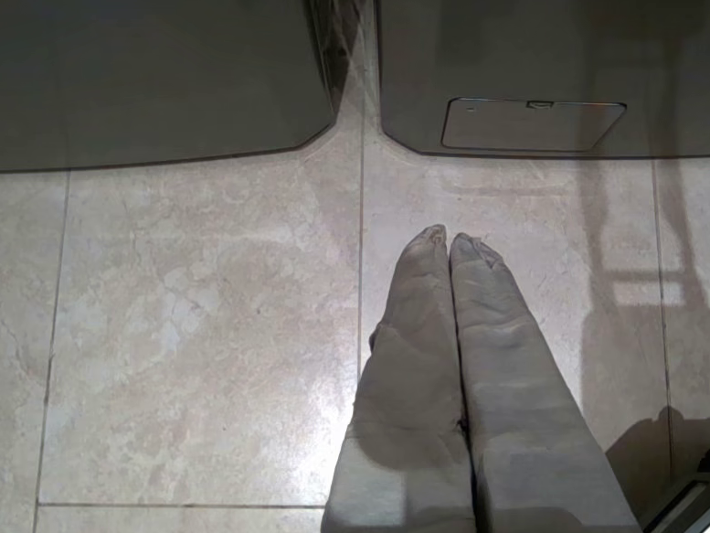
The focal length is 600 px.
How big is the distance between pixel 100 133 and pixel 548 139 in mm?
448

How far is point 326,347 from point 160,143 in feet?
0.892

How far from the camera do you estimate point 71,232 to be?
692 mm

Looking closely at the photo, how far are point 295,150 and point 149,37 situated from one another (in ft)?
0.822

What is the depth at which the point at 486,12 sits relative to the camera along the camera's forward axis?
0.424 m

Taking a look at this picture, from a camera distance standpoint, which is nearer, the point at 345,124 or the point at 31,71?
the point at 31,71

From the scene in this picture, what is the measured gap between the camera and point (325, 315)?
0.659 metres

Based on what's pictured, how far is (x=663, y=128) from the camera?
0.584 meters

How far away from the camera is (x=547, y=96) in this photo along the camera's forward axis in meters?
0.529

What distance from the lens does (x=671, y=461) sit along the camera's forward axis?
605mm

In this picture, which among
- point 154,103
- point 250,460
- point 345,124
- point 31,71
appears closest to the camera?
point 31,71

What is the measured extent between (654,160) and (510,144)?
0.183 meters

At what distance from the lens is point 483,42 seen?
45.9 centimetres

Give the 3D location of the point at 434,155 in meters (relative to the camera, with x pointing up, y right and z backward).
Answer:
(0.125, 0.091, -0.682)

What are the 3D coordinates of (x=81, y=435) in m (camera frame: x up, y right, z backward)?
(-0.180, -0.289, -0.650)

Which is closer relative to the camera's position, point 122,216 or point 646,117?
point 646,117

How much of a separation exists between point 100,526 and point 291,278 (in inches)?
12.82

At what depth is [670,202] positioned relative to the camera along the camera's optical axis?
661 millimetres

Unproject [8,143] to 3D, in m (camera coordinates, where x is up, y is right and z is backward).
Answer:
(0.120, -0.340, -0.620)

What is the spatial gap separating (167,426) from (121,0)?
1.367 feet

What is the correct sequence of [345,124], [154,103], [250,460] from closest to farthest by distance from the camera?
[154,103]
[250,460]
[345,124]

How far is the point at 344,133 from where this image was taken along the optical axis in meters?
0.698

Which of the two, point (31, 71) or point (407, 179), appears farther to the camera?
point (407, 179)
